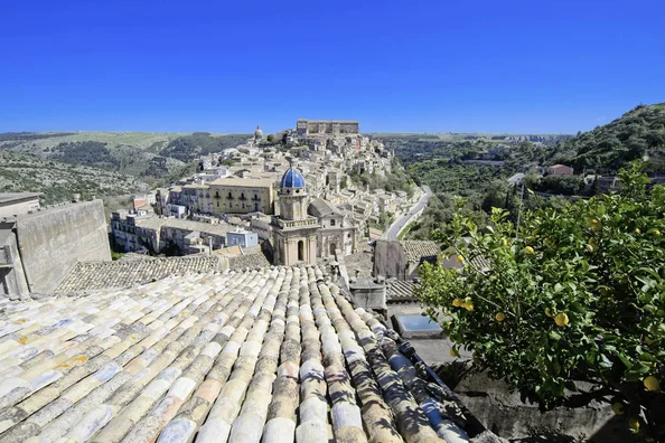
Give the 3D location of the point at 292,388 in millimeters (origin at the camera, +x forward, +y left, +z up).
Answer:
(3046, 329, -1385)

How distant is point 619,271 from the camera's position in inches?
107

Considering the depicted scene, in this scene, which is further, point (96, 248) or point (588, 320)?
point (96, 248)

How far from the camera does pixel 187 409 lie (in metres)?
2.67

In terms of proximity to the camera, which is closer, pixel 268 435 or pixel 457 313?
pixel 268 435

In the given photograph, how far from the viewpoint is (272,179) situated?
181 feet

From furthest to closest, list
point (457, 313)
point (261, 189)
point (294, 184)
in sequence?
point (261, 189) > point (294, 184) > point (457, 313)

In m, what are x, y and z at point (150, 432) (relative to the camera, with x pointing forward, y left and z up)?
(2.38, 1.18, -1.36)

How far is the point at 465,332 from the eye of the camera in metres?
3.04

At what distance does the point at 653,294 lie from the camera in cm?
224

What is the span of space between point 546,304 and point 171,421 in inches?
103

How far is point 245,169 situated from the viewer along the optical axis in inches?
2563

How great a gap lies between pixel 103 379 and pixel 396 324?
21.9ft

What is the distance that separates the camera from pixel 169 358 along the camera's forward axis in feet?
11.7

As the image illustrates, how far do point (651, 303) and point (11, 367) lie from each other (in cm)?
467

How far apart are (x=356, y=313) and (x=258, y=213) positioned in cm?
4587

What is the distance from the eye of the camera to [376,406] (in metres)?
2.77

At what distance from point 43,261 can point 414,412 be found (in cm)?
1296

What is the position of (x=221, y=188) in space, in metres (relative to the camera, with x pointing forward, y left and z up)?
(55.08, 16.67, 4.94)

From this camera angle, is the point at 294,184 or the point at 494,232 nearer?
the point at 494,232

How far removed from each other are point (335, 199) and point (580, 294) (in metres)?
51.9

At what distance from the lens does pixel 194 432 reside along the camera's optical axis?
2454mm

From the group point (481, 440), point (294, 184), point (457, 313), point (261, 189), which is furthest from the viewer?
point (261, 189)
